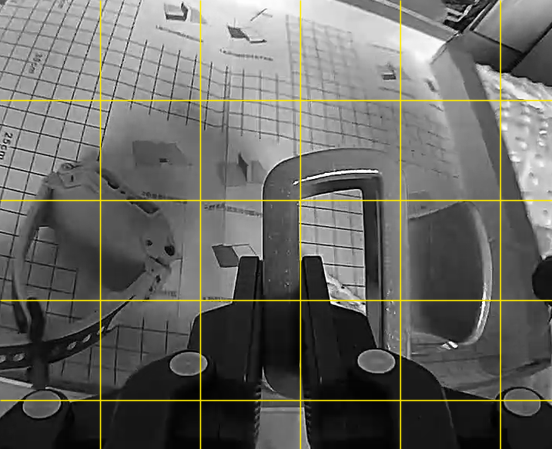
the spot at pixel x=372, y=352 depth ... 0.082 metres
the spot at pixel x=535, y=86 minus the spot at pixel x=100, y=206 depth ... 0.327 metres
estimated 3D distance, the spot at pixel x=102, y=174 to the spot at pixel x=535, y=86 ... 0.508 metres
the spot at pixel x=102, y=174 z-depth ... 0.159 metres
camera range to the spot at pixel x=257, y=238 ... 0.218 metres
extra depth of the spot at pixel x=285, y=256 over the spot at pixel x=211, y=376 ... 0.040 metres
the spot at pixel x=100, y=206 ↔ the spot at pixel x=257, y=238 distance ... 0.083 metres
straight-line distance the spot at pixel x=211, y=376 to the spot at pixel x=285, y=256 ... 0.046 metres
